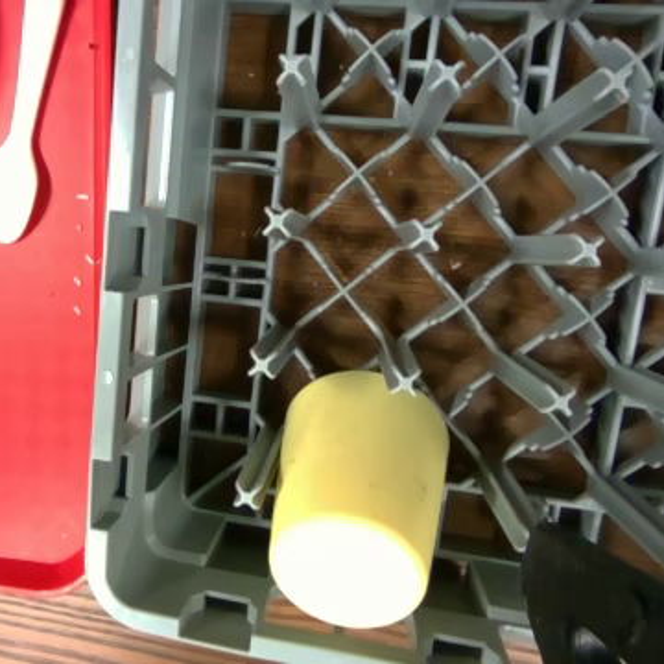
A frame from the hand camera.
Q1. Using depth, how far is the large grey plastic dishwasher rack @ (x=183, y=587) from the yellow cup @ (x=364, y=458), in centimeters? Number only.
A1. 10.2

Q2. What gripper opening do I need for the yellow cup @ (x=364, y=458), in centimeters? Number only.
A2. 5.9

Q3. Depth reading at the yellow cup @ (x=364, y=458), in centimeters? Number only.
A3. 21.9

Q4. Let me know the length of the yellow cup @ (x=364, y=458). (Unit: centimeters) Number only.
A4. 9.6

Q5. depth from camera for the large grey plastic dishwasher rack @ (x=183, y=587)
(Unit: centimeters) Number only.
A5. 25.6

